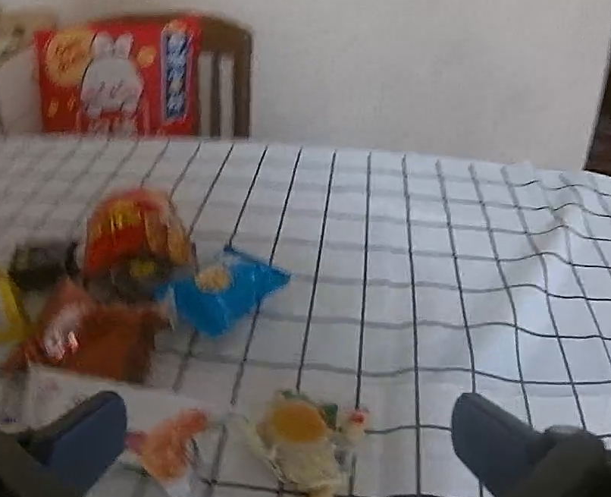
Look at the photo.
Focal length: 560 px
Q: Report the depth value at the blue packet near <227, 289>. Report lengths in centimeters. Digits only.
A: 37.8
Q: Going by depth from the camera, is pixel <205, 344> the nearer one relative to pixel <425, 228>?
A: Yes.
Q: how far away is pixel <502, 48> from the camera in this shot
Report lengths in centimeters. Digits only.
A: 114.3
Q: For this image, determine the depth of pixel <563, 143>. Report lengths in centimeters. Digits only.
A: 126.2
